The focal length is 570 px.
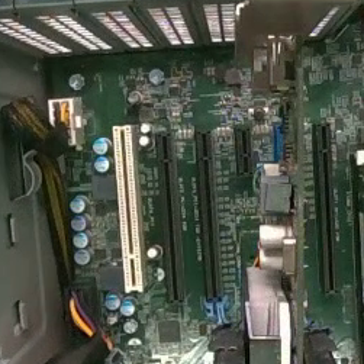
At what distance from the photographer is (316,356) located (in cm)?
13.2

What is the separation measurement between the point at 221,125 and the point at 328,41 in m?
0.071

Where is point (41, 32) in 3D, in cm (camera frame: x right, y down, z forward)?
(-5.6, -6.1, 23.7)

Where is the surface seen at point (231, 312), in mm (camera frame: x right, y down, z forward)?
(27, 70, 306)

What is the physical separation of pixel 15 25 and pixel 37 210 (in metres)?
0.099

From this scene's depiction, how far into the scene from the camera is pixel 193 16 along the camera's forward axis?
223 millimetres

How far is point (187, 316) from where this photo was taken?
1.013 ft

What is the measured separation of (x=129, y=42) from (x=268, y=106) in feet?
0.258

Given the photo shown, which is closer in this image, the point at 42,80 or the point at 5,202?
the point at 5,202

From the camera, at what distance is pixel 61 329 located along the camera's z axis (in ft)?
1.025

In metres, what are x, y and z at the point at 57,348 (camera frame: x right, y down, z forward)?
(-0.064, 0.087, 0.304)

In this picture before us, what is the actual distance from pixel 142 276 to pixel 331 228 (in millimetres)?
102

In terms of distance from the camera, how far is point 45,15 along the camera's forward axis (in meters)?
0.209

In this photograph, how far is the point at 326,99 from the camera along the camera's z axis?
0.967ft

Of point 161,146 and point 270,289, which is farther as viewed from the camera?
point 161,146

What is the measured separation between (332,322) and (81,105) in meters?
0.177

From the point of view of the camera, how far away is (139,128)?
0.987 feet

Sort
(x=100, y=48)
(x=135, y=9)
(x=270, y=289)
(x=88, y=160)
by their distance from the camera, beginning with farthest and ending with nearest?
1. (x=88, y=160)
2. (x=100, y=48)
3. (x=135, y=9)
4. (x=270, y=289)

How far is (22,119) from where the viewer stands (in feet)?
0.789

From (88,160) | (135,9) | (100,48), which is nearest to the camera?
(135,9)

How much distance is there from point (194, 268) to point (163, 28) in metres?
0.129

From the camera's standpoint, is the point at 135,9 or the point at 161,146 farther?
the point at 161,146

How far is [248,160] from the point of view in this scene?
0.292 metres
